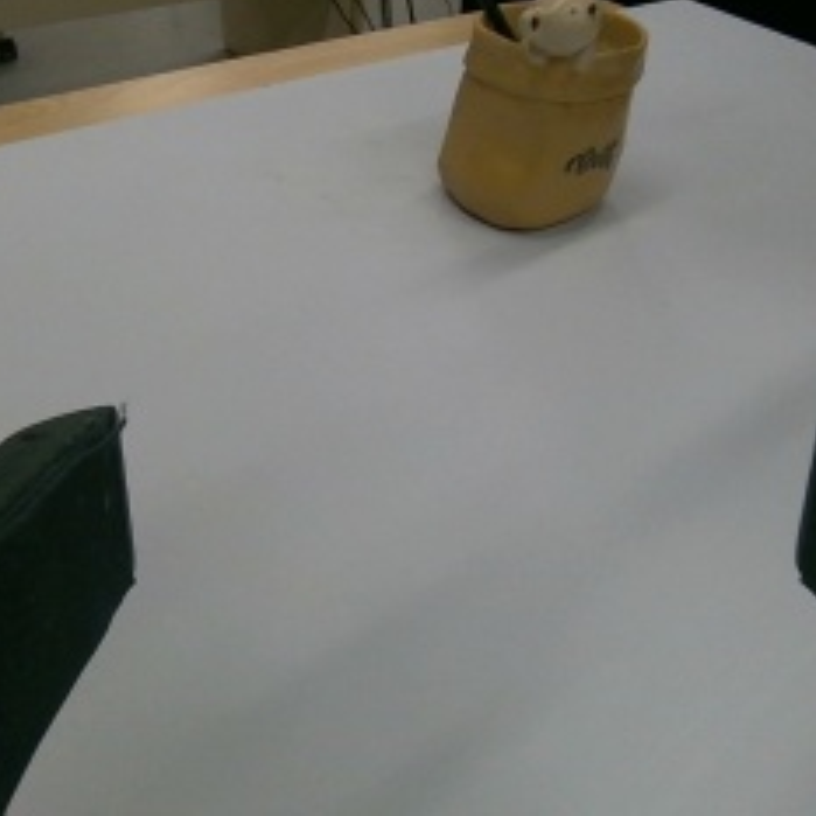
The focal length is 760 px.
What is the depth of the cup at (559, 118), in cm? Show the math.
Real span ≈ 7.4 cm
Opposite edges: (461, 93), (624, 135)
Span in the image = √((624 − 461)² + (135 − 93)²) = 168 px
Depth = focal length × real span / span in the image = 760 × 7.4 / 168 = 33.5 cm
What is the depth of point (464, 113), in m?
0.331
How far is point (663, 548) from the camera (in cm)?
22.2
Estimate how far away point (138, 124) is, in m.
0.402
